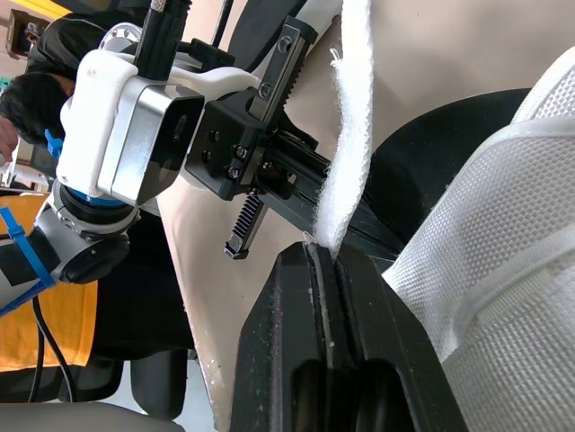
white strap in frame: 1.
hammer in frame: 0.
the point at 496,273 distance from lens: 89 mm.
